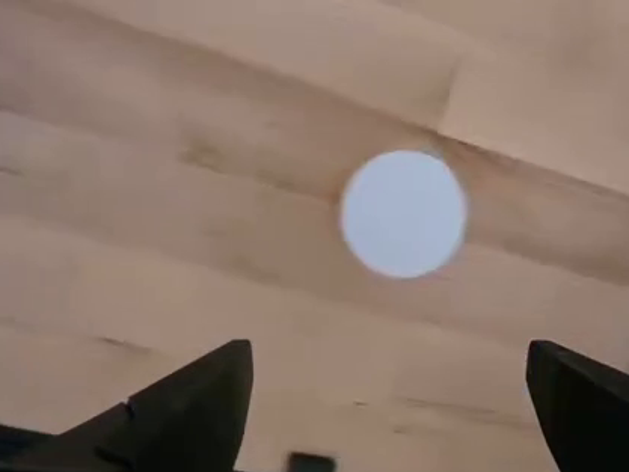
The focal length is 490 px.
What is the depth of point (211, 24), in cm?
20.9
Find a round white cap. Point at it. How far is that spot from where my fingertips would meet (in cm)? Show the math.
Where the fingertips would meet: at (397, 357), depth ≈ 10.9 cm
Round white cap: at (405, 201), depth ≈ 16.9 cm
Ahead = object depth - fingertip depth = 16.9 - 10.9 = 6.0 cm
Right of the fingertips ≈ 0.8 cm
Down from the fingertips ≈ -4.4 cm
Straight-line distance = sqrt(ahead^2 + right^2 + down^2) = sqrt(6.0^2 + 0.8^2 + (-4.4)^2) = 7.5 cm
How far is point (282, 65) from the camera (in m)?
0.22
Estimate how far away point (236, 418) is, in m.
0.09
